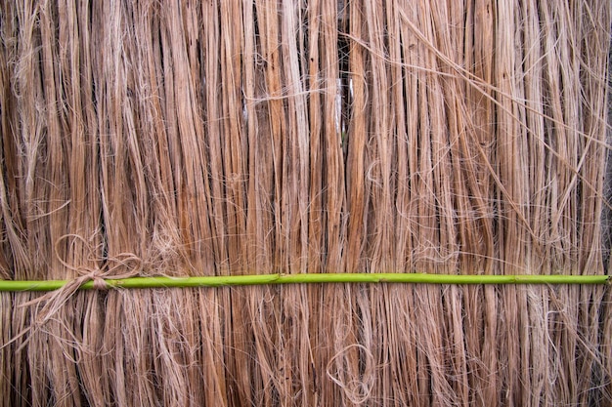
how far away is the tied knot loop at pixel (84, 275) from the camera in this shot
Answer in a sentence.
Its depth is about 55.9 centimetres.
